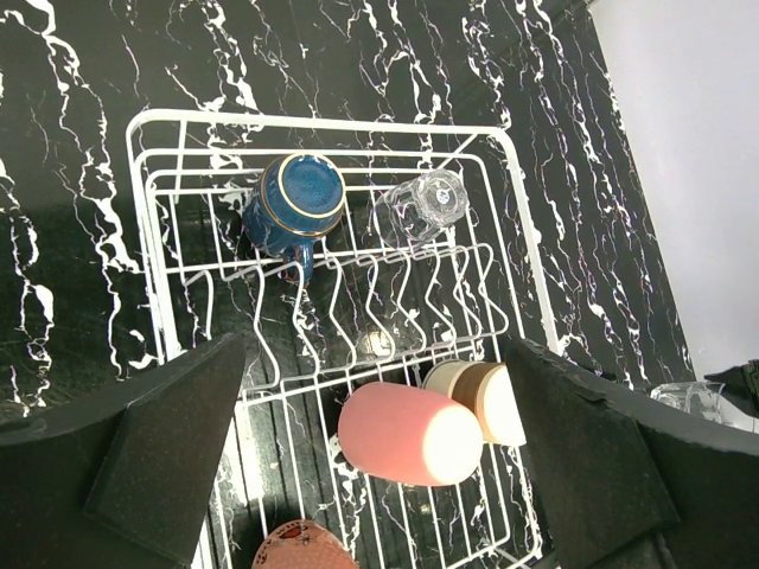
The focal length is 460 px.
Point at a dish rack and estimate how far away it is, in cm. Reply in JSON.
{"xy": [381, 313], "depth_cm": 45.1}
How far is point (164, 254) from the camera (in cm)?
36.7
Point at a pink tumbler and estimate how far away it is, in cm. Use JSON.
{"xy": [401, 433], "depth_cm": 31.7}
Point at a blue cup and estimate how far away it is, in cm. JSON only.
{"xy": [293, 208], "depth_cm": 31.3}
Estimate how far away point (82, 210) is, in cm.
34.5
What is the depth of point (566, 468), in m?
0.104
